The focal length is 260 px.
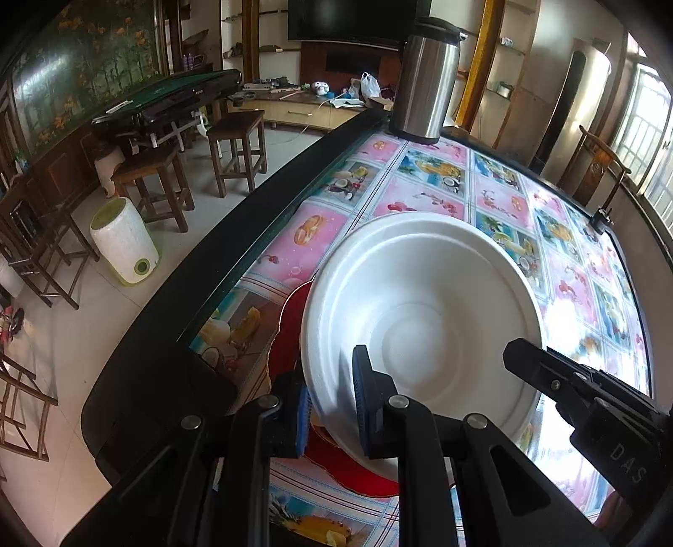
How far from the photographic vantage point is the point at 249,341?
21.7 centimetres

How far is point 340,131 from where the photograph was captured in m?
0.49

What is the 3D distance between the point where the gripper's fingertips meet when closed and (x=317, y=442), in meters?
0.07

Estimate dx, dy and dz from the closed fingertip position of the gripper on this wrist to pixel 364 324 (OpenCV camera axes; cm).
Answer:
(1.7, -1.4, 0.7)

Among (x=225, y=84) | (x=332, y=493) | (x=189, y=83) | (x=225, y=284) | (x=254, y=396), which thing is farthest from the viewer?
(x=225, y=84)

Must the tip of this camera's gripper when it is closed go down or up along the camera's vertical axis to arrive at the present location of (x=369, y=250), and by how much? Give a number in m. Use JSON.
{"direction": "up", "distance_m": 0.051}

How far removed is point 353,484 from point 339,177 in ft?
1.23

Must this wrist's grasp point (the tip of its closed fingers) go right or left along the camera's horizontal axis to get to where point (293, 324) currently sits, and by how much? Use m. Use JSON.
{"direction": "left", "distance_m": 0.029}

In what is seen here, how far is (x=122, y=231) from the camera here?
0.88 meters

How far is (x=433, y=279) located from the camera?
0.14m

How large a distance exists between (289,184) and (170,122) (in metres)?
1.41

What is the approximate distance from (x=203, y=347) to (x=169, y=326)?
47 mm

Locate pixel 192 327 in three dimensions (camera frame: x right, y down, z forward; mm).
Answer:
(-134, 41, 219)

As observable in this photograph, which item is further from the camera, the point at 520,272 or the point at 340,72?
the point at 340,72

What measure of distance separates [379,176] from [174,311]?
0.34m

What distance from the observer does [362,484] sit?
124 millimetres

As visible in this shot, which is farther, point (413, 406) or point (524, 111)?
point (524, 111)

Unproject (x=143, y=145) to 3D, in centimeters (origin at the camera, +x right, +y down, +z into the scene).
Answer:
(-133.7, -98.3, 125.7)

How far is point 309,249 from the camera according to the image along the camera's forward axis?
280 millimetres

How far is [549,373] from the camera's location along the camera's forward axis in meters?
0.09

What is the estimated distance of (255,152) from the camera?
1545mm

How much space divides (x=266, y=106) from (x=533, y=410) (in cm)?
264.2

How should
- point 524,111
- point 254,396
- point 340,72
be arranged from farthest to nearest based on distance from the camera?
point 340,72, point 524,111, point 254,396

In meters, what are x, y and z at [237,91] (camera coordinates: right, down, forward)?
(-0.691, -1.392, 1.389)

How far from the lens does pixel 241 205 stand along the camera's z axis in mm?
324

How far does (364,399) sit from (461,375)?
3.53 inches

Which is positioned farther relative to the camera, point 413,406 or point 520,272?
point 520,272
